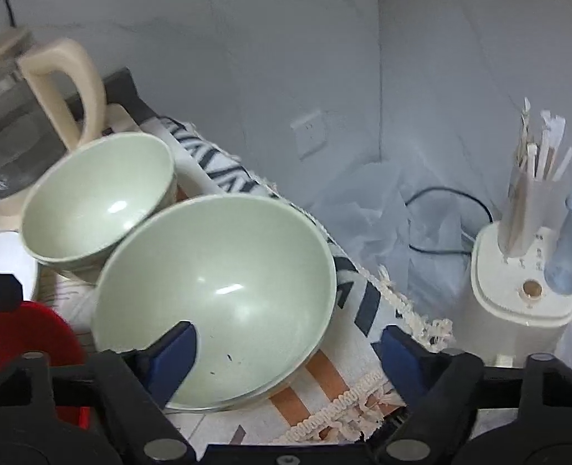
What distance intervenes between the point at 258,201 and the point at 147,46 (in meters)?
0.44

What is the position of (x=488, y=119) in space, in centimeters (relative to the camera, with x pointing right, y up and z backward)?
(41.1, 23.0, -75.0)

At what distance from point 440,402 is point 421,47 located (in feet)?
2.85

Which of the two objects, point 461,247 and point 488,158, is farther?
point 461,247

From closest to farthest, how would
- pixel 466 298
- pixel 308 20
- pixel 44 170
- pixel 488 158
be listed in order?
pixel 44 170
pixel 466 298
pixel 308 20
pixel 488 158

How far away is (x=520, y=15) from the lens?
55.0cm

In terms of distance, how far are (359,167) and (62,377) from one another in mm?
1028

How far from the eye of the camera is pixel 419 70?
830 millimetres

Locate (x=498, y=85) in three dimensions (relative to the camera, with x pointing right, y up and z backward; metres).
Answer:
(0.405, 0.280, -0.680)

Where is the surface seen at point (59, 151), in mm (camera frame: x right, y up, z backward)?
(-248, 88, -398)

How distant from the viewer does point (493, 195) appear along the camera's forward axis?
33.45 inches

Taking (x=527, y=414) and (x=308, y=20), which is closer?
(x=527, y=414)

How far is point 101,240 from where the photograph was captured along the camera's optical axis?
0.38 meters

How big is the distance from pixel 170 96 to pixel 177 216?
43.2 centimetres

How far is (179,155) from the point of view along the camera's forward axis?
455 mm

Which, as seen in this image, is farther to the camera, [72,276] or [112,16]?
[112,16]

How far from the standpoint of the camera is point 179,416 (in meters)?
0.27

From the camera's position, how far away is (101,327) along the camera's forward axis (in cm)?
23.8

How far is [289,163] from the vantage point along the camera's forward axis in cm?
91.4

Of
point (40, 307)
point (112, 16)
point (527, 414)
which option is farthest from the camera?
point (112, 16)

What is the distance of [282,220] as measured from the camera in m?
0.28

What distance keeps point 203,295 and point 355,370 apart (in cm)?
12.4

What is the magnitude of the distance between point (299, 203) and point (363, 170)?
0.19m
